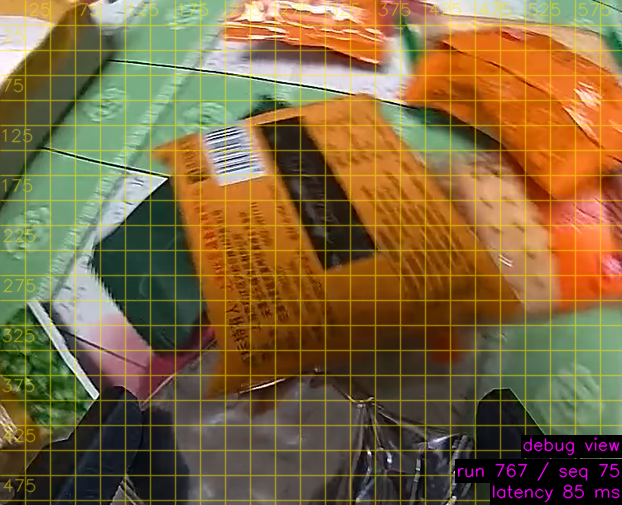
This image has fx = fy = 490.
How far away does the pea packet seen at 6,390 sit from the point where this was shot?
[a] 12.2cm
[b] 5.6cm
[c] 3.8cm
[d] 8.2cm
a
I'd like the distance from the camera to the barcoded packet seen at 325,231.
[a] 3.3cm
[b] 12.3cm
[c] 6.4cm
b
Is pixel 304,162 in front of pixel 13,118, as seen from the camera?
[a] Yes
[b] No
a
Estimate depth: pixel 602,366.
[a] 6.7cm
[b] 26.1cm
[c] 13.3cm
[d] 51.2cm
c
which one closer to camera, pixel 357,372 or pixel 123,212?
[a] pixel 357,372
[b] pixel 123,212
a
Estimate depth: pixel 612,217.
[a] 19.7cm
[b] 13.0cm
b
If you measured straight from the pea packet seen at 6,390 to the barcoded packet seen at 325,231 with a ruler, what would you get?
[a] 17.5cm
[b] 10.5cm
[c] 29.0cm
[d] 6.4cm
b
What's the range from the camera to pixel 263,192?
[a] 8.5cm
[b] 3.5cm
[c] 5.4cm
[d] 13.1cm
d
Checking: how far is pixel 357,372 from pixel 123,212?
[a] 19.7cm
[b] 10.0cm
b
